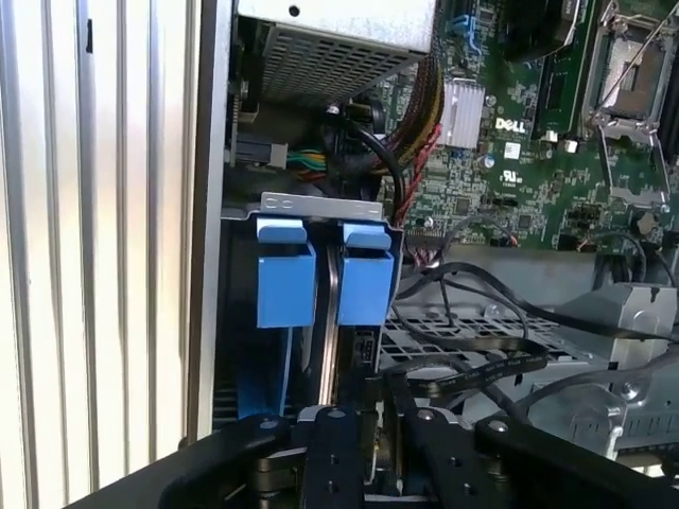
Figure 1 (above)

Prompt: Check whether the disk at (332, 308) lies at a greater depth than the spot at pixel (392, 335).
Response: no

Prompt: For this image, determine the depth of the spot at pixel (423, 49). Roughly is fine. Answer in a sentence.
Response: In camera coordinates, the spot at pixel (423, 49) has a depth of 14 centimeters.

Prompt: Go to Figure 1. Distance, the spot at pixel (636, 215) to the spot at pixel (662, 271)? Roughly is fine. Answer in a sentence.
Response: The 3D distance between the spot at pixel (636, 215) and the spot at pixel (662, 271) comes to 6 centimeters.

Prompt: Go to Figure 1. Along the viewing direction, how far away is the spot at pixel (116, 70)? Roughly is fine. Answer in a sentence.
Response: Measured from the camera, the spot at pixel (116, 70) is 26 centimeters away.

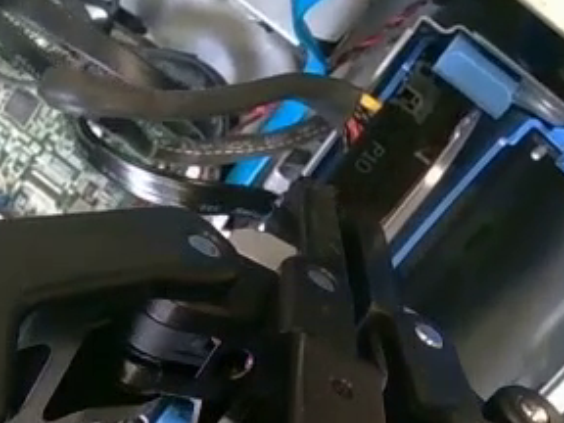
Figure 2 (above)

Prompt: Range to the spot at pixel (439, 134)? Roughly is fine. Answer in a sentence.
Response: From the lens, the spot at pixel (439, 134) is about 16 centimeters away.

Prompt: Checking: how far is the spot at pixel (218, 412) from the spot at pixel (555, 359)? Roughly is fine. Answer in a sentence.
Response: The direct distance between the spot at pixel (218, 412) and the spot at pixel (555, 359) works out to 9 centimeters.

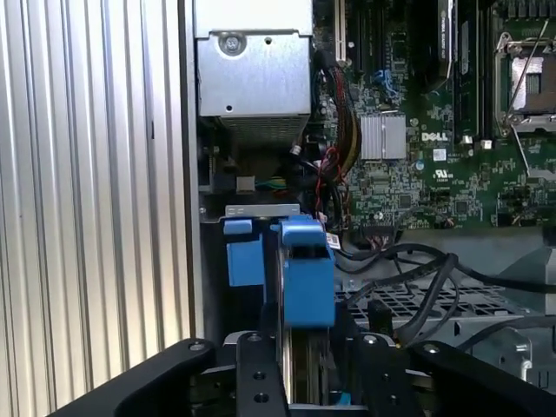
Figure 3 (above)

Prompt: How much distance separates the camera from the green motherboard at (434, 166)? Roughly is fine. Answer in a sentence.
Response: The image puts the green motherboard at (434, 166) at a depth of 34 centimeters.

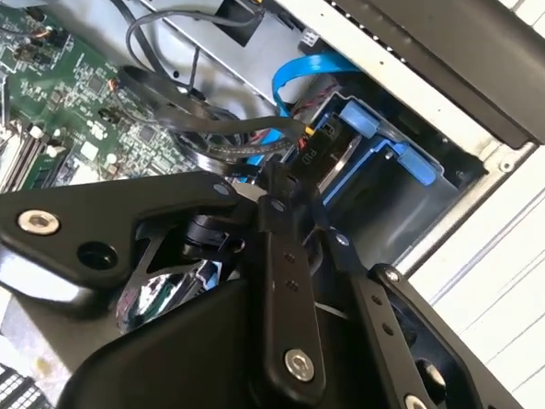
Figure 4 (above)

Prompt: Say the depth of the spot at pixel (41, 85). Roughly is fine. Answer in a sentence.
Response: Measured from the camera, the spot at pixel (41, 85) is 31 centimeters away.

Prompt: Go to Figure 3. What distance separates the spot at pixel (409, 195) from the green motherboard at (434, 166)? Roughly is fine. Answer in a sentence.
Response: Measured in 3D, the distance from the spot at pixel (409, 195) to the green motherboard at (434, 166) is 4 centimeters.

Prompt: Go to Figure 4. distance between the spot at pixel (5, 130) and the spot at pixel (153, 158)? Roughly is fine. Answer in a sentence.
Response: The 3D distance between the spot at pixel (5, 130) and the spot at pixel (153, 158) comes to 14 centimeters.

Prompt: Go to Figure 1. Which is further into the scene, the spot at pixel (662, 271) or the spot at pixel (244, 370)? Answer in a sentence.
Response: Between the spot at pixel (662, 271) and the spot at pixel (244, 370), the more distant from the lens is the spot at pixel (662, 271).

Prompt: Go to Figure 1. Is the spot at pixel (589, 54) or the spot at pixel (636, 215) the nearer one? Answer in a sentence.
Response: For the spot at pixel (589, 54) versus the spot at pixel (636, 215), closer to the camera is the spot at pixel (589, 54).

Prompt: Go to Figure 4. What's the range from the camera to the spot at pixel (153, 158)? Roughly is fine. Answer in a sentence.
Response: The distance between the camera and the spot at pixel (153, 158) comes out to 31 centimeters.

